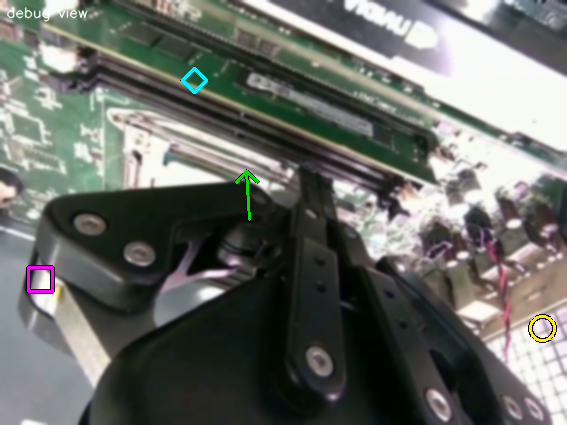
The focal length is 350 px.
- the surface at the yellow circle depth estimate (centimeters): 16
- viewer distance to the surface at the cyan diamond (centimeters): 11
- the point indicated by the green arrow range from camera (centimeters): 17
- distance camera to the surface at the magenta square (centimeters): 7
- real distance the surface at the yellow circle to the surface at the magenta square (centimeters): 19
